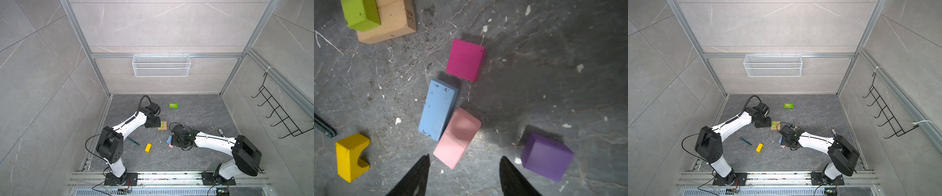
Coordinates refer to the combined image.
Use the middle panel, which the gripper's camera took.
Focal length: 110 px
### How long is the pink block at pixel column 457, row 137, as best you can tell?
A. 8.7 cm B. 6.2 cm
B.

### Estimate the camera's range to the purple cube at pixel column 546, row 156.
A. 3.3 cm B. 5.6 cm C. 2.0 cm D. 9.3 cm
D.

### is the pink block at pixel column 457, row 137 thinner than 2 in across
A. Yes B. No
A.

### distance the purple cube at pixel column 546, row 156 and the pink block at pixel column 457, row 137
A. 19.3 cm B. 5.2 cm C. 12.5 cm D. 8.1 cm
D.

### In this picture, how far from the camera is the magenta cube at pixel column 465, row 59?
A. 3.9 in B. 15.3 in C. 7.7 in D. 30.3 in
A.

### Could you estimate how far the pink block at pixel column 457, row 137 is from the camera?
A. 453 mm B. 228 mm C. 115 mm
C.

